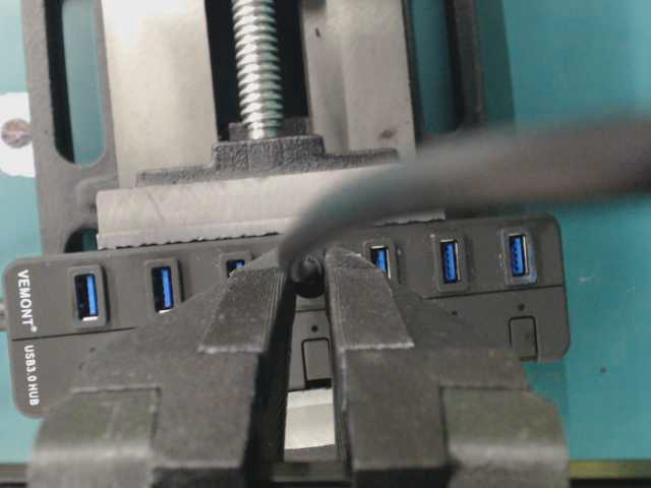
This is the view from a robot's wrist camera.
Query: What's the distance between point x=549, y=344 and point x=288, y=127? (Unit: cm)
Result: Looks like 10.3 centimeters.
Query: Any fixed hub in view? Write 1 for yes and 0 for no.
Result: 1
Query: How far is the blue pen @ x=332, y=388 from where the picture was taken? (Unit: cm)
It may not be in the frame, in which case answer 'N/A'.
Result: N/A
